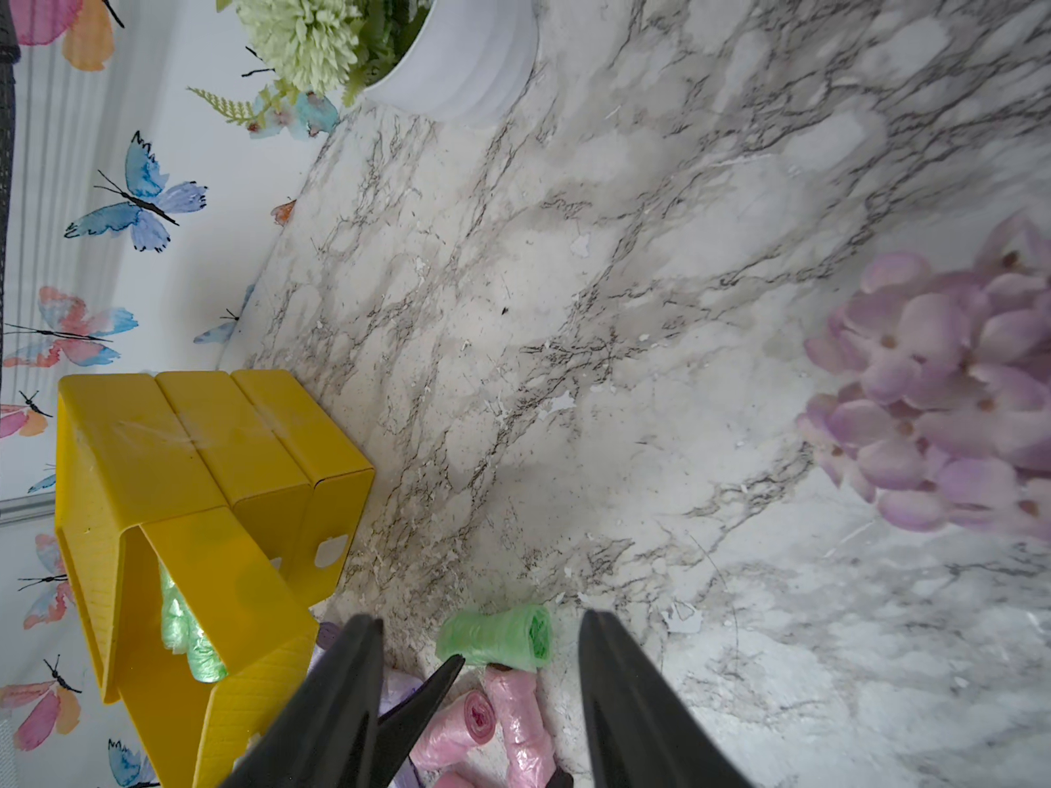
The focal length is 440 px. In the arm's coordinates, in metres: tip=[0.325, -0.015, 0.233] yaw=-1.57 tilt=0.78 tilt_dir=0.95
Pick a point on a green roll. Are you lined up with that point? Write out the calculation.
Green roll: pixel (507, 638)
Where the gripper would land, going straight down: (703, 468)
Gap right in the picture ≈ -0.124 m
Gap up in the picture ≈ -0.134 m
Picture right, in the arm's axes = (cos(yaw), sin(yaw)) = (cos(-1.57), sin(-1.57)) = (0.001, -1.000)
Picture up, in the arm's axes = (-sin(yaw), cos(yaw)) = (1.000, 0.001)
Move = gap right × picture right + gap up × picture up = -0.124 × (0.001, -1.000) + (-0.134) × (1.000, 0.001) = (-0.134, 0.124) m
New position = tip + move = (0.325, -0.015) + (-0.134, 0.124) = (0.191, 0.109) m
Distance to move = √((-0.134)² + 0.124²) = 0.183 m
Lined up (within 0.02 m)? 0.183 ≥ 0.02, so no
